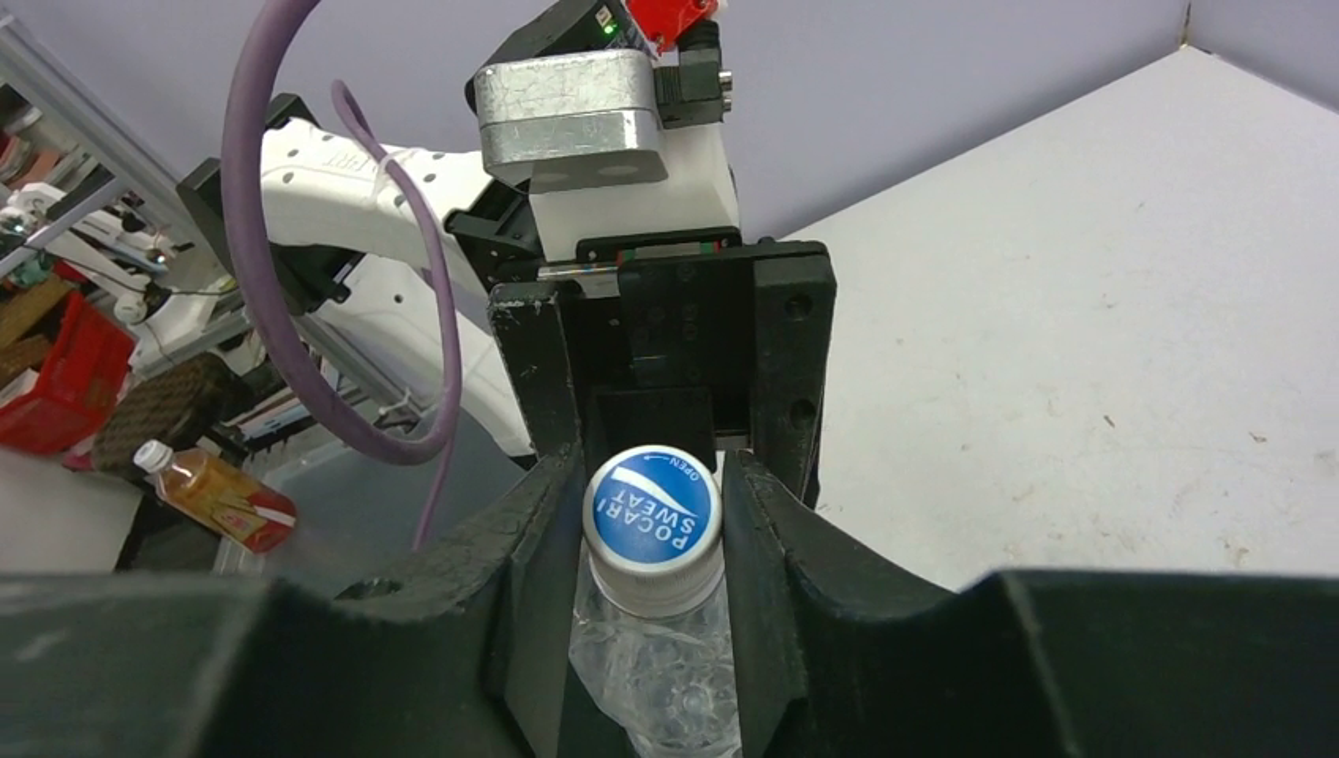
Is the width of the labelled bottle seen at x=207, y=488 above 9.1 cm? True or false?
false
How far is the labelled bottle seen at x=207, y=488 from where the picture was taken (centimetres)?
Depth: 77.0 cm.
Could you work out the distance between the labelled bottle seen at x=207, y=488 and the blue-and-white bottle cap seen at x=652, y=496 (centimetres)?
I'd say 81.8 cm.
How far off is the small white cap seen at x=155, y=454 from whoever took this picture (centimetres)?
About 76.7 cm.
